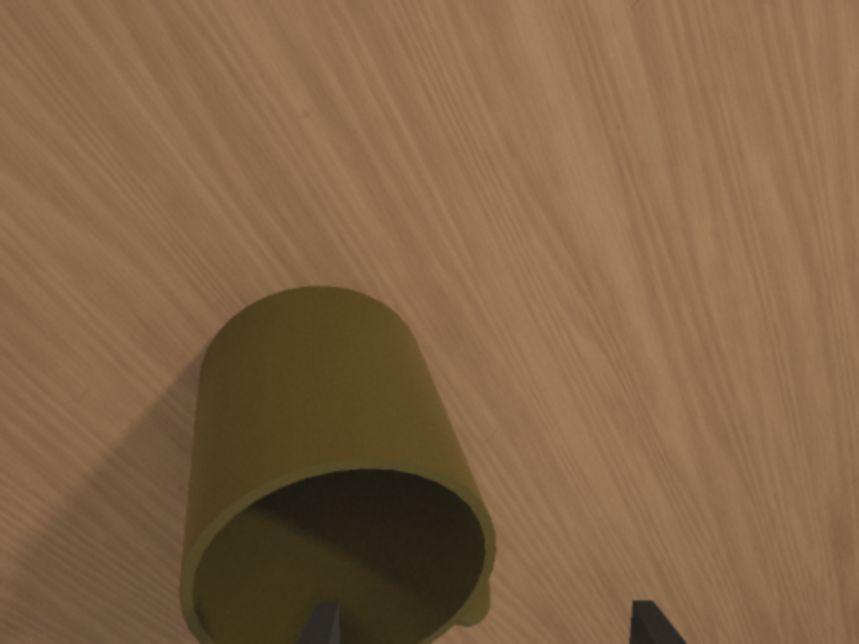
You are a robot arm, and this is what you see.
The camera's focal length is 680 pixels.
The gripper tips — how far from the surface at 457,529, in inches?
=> It measures 3 inches.
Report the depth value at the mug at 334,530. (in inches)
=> 9 inches from the camera.
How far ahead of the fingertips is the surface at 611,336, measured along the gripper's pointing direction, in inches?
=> 6 inches or so.
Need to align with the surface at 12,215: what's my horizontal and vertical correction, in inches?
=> The move is 5 inches left and 3 inches up.
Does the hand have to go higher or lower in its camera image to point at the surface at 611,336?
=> Shift up, then it points at the surface at 611,336.
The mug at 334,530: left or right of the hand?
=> The mug at 334,530? left.
